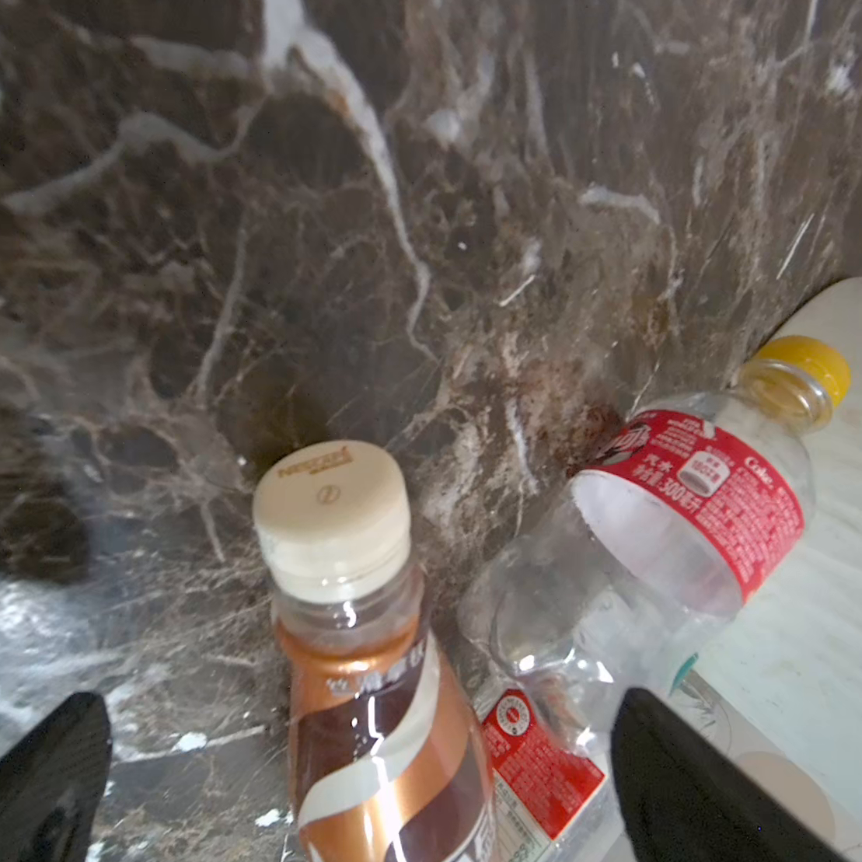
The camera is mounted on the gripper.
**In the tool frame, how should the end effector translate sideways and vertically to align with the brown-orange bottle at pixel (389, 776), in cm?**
right by 0.9 centimeters, then down by 3.2 centimeters

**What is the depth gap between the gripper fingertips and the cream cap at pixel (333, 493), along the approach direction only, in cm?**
about 2.5 centimeters

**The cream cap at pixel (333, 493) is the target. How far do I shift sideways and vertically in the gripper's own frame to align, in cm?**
left by 0.3 centimeters, then up by 3.0 centimeters

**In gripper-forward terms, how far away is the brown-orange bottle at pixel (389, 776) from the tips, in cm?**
about 1.0 centimeters

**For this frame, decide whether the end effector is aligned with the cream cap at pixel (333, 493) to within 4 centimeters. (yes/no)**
yes

